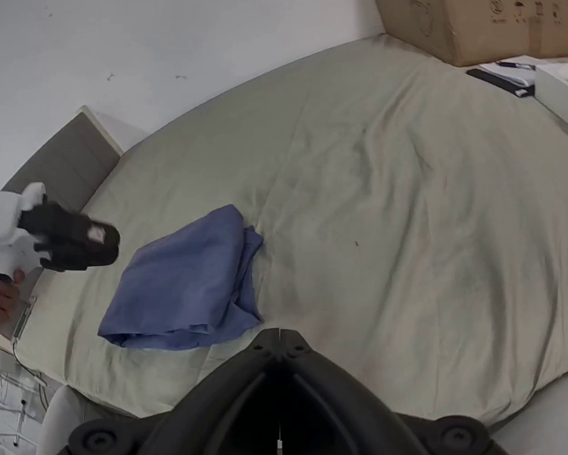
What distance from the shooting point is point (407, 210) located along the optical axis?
0.889ft

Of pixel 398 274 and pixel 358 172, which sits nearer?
pixel 398 274

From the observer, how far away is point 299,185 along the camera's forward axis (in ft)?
1.228

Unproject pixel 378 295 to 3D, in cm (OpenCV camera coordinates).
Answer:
(8.7, 6.3, 22.6)

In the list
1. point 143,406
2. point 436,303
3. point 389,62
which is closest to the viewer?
point 436,303

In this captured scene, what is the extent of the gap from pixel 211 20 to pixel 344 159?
3.215 ft

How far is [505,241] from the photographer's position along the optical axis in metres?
0.197

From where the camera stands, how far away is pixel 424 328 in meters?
0.189

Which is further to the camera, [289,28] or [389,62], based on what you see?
[289,28]

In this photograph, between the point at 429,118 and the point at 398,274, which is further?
the point at 429,118

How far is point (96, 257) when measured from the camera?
24.4 centimetres

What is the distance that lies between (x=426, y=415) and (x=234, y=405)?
0.173 m

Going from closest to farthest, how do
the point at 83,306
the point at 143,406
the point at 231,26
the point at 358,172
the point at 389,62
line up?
the point at 143,406 → the point at 358,172 → the point at 83,306 → the point at 389,62 → the point at 231,26

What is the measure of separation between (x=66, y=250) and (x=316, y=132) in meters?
0.430

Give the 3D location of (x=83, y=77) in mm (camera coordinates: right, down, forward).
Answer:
(-1053, -788, 943)

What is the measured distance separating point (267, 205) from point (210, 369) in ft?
0.757

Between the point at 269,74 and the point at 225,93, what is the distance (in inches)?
8.88

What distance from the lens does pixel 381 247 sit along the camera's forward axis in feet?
0.842

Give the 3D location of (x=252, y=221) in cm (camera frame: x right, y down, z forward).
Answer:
(-4.5, -0.9, 36.4)

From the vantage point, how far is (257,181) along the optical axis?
1.397 feet

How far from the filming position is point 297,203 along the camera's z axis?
1.148 ft

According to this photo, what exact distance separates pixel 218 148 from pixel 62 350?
1.892 feet

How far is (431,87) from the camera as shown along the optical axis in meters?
0.419
